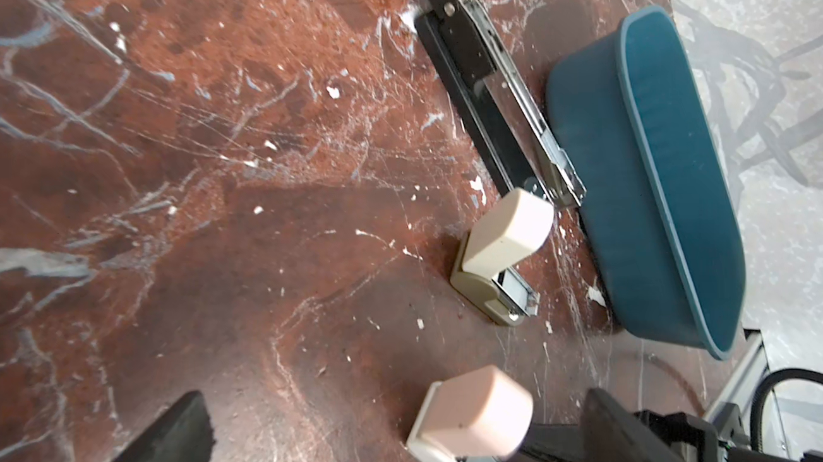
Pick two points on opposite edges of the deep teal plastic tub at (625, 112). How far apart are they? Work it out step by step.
Physical size ≈ 21.2 cm
Edge pixels: (602, 38), (697, 347)
Size in pixels = √((697 − 602)² + (347 − 38)²) = 323 px
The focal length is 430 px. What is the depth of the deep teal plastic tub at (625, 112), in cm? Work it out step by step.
Distance = focal length × physical size ÷ size in pixels = 430 × 21.2 ÷ 323 = 28.2 cm
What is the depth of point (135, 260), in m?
0.139
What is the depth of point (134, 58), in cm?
14.9
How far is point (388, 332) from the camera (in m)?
0.199
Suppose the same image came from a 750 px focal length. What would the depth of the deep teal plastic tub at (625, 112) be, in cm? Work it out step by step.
Distance = focal length × physical size ÷ size in pixels = 750 × 21.2 ÷ 323 = 49.2 cm
